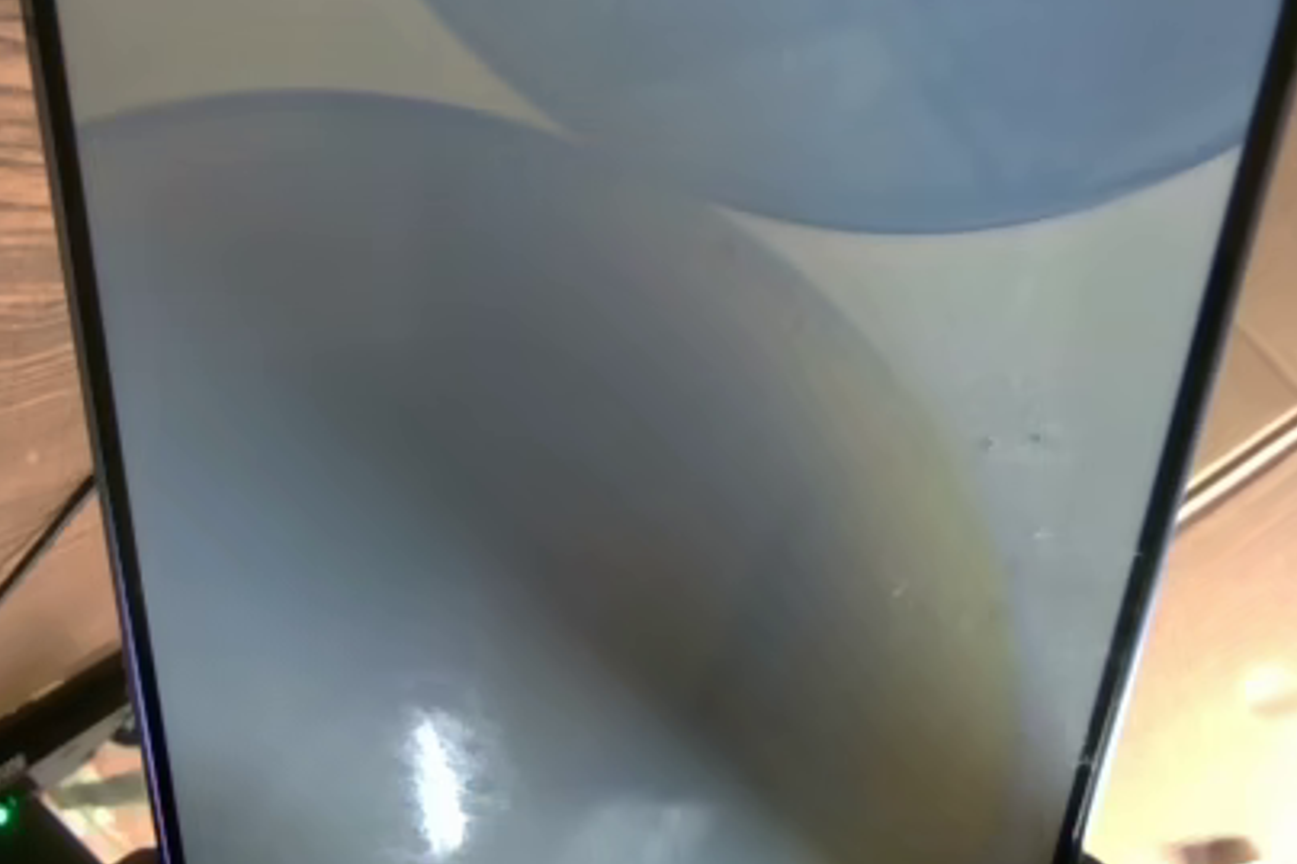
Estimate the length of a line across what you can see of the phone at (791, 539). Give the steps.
Real span ≈ 7.3 cm
Edge pixels: (123, 539), (1160, 539)
Apparent span = 1160 − 123 = 1037 px
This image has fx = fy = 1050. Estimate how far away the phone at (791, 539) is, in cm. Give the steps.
Distance from the camera = focal length × real span ÷ apparent span = 1050 × 7.3 ÷ 1037 = 7.4 cm
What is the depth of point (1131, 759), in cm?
88.3
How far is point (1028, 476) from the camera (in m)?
0.071
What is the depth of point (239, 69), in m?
0.063
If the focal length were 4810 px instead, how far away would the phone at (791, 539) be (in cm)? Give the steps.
Distance from the camera = focal length × real span ÷ apparent span = 4810 × 7.3 ÷ 1037 = 33.9 cm
